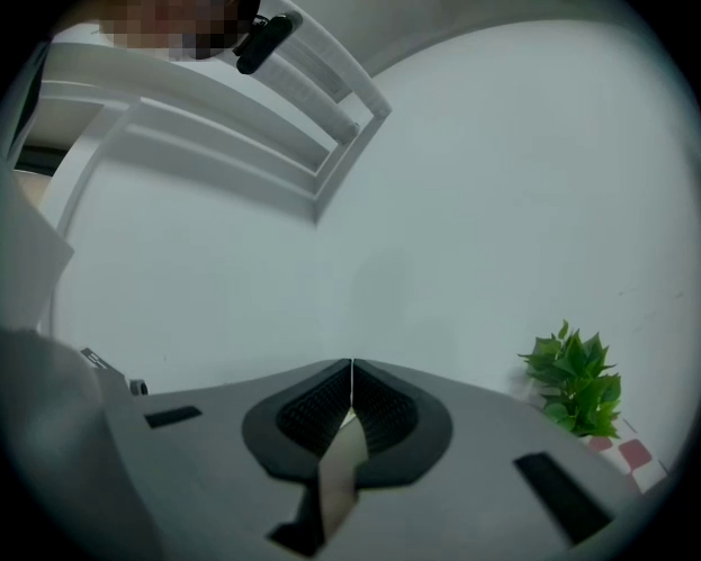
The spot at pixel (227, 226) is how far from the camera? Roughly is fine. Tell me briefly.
49 centimeters, roughly.
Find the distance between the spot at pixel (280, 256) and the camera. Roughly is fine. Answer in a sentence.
The depth is 63 centimeters.
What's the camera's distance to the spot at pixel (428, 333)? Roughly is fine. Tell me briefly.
Looks like 43 centimeters.
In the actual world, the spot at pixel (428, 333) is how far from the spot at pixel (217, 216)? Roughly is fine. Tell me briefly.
approx 75 centimeters
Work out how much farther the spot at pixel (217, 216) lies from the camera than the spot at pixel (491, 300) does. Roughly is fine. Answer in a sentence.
It's 13 centimeters farther away.
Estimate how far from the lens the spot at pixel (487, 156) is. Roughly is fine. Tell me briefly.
33 centimeters or so.
